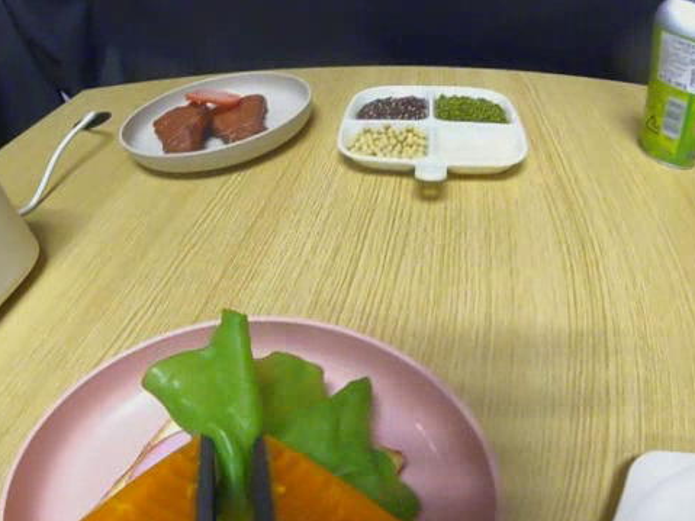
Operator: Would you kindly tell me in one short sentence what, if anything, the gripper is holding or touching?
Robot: The gripper is holding a green leaf.
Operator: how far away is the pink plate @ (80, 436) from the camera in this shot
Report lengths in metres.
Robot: 0.191
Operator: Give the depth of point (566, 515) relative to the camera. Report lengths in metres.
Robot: 0.166
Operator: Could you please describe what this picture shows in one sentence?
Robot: A gripper with orange parts holds a green leaf over a pink plate on a wooden table, with a plate of meat-like pieces, a divided tray of beans and a green can further back.
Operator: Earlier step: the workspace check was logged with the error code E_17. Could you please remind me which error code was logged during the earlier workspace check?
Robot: E_17
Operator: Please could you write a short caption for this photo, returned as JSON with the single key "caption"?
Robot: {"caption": "A gripper handling leafy greens above a pink plate on a wooden table"}
